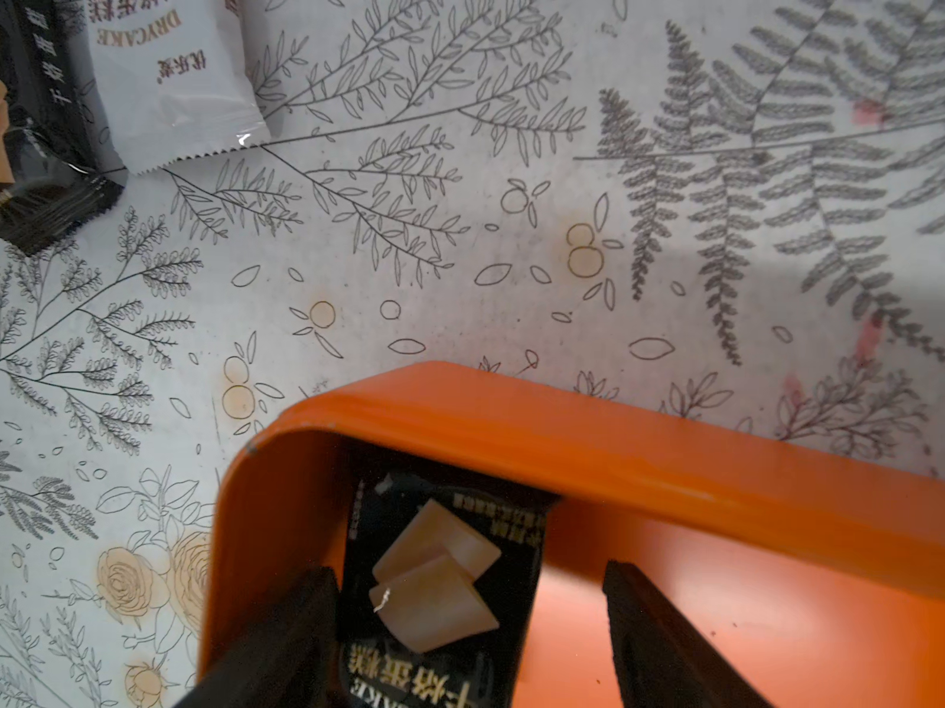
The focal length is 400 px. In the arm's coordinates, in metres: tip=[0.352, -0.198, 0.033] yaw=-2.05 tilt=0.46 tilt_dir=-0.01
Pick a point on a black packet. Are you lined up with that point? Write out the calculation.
Black packet: pixel (462, 674)
Spot straight below the gripper: (464, 582)
Gap right in the picture ≈ 0.002 m
Gap up in the picture ≈ -0.014 m
Picture right, in the arm's axes = (cos(yaw), sin(yaw)) = (cos(-2.05), sin(-2.05)) = (-0.461, -0.887)
Picture up, in the arm's axes = (-sin(yaw), cos(yaw)) = (0.887, -0.461)
Move = gap right · picture right + gap up · picture up = 0.002 · (-0.461, -0.887) + (-0.014) · (0.887, -0.461) = (-0.013, 0.005) m
New position = tip + move = (0.352, -0.198) + (-0.013, 0.005) = (0.339, -0.193) m
Length of the move = √((-0.013)² + 0.005²) = 0.014 m
Lined up (within 0.02 m)? 0.014 < 0.02, so yes
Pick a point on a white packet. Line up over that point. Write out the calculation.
White packet: pixel (167, 48)
Spot straight below the gripper: (464, 582)
Gap right in the picture ≈ -0.086 m
Gap up in the picture ≈ 0.129 m
Picture right, in the arm's axes = (cos(yaw), sin(yaw)) = (cos(-2.05), sin(-2.05)) = (-0.461, -0.887)
Picture up, in the arm's axes = (-sin(yaw), cos(yaw)) = (0.887, -0.461)
Move = gap right · picture right + gap up · picture up = -0.086 · (-0.461, -0.887) + 0.129 · (0.887, -0.461) = (0.154, 0.017) m
New position = tip + move = (0.352, -0.198) + (0.154, 0.017) = (0.506, -0.181) m
Length of the move = √(0.154² + 0.017²) = 0.155 m
Lined up before the move (within 0.02 m)? 0.155 ≥ 0.02, so no
